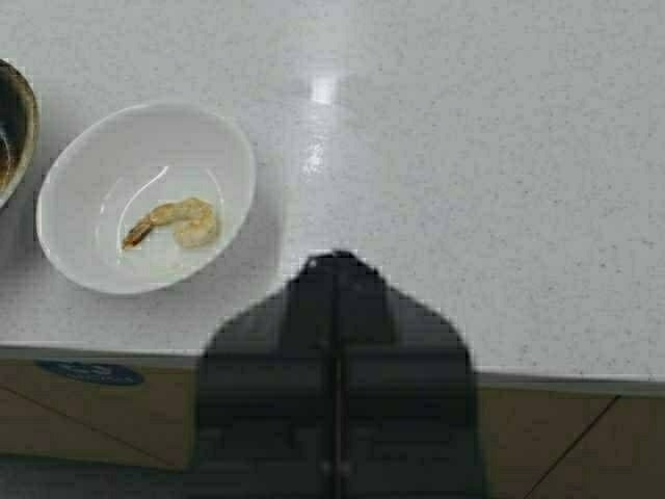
Q1. If you pull the shrimp toward the centre of the photo, on which side of it are you, left or right?
A1. right

Q2. If the image were cropped to keep only x < width / 2, would the shrimp be cut out?
A2. no

